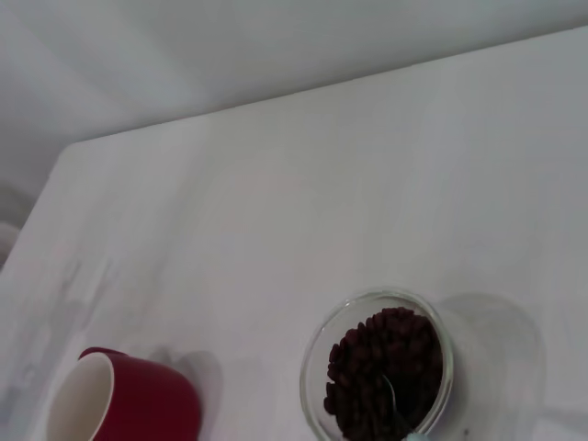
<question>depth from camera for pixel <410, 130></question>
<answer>17.3 in</answer>
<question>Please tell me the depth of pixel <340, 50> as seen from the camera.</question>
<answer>19.6 in</answer>
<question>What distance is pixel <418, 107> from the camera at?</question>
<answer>17.5 in</answer>
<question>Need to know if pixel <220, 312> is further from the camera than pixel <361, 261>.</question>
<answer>Yes</answer>
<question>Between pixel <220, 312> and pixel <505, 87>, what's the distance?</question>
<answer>11.4 in</answer>
